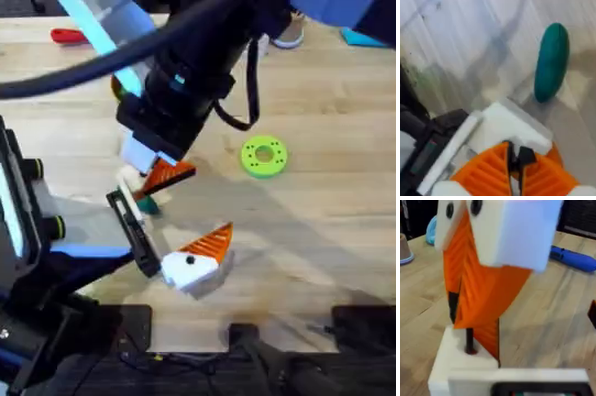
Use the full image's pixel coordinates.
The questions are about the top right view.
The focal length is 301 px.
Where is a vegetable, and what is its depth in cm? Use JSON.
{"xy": [552, 57], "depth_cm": 33.5}
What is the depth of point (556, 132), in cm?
38.4
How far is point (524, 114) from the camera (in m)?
0.220
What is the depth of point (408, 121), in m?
0.230
